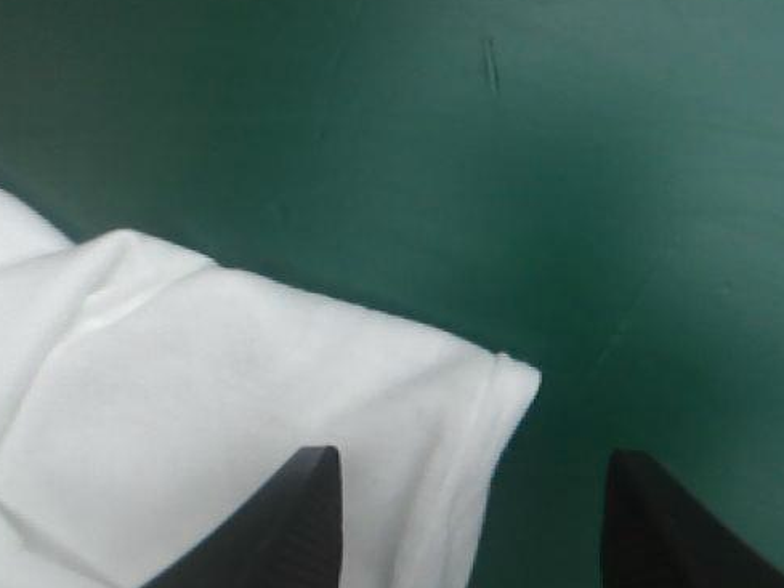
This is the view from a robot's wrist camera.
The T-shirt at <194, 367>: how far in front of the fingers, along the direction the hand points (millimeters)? Something like 28 mm.
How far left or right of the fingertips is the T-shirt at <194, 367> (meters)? I'd say 0.051 m to the left.
